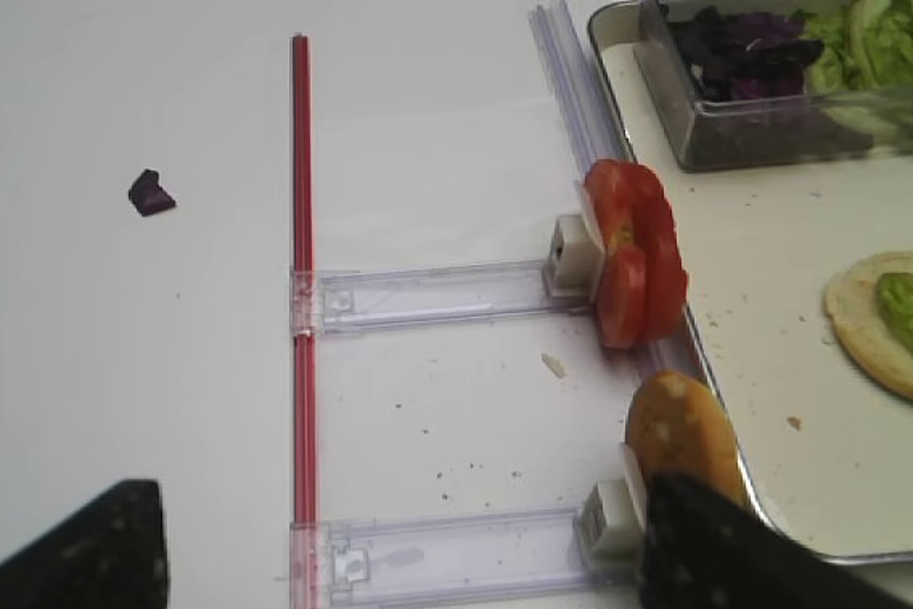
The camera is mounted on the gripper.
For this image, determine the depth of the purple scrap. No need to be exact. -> roughly 46 cm
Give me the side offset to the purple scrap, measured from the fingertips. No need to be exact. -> left: 14 cm
